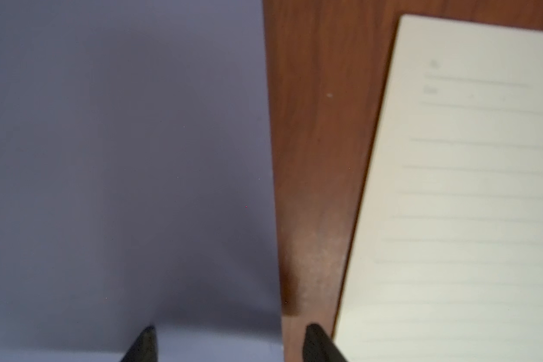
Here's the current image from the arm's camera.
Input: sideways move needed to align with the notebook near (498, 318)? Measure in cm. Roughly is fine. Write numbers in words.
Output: right ten centimetres
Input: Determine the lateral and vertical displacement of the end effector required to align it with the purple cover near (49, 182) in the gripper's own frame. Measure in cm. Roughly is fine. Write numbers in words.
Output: left five centimetres and up five centimetres
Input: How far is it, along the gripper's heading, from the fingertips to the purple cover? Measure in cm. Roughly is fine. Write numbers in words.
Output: one centimetre
